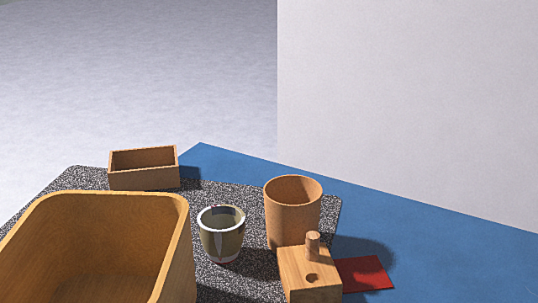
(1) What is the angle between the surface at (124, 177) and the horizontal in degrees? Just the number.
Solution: 90
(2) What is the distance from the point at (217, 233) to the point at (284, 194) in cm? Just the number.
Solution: 11
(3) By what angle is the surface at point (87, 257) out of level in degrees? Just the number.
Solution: 90
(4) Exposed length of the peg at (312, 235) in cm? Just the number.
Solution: 3
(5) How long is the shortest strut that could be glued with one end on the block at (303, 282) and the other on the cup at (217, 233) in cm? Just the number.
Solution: 4
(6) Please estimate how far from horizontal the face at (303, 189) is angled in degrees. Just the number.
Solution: 87
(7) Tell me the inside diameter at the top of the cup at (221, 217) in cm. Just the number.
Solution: 5
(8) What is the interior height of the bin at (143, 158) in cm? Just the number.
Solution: 3
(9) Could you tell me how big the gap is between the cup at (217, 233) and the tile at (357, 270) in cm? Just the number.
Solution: 10
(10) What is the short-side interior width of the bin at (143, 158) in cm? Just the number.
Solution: 6
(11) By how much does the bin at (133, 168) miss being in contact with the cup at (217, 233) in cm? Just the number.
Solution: 14
